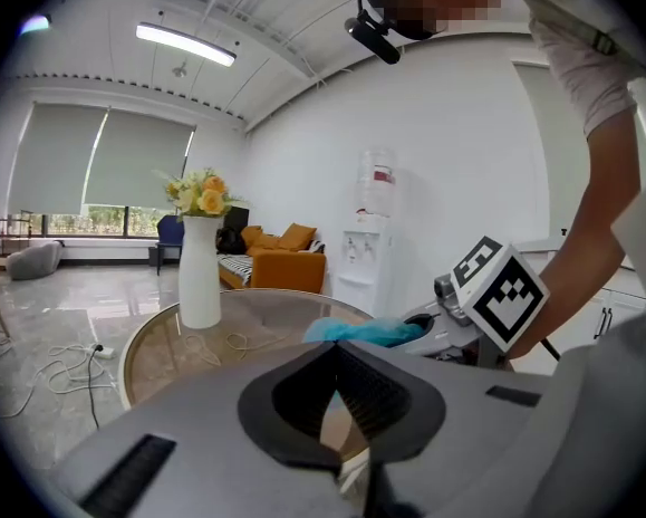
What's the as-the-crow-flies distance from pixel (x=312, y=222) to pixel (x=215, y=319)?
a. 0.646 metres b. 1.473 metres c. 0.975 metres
b.
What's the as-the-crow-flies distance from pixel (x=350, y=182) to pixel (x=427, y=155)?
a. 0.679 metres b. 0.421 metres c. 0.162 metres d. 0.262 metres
a.
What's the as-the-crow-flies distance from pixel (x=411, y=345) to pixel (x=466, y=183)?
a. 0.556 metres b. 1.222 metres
b.
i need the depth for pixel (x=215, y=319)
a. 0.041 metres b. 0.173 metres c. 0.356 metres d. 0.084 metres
c.
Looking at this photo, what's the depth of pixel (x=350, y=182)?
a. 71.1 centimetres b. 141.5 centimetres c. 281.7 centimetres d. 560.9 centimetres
b.
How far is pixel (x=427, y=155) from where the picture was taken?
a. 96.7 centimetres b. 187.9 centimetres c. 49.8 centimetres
a.
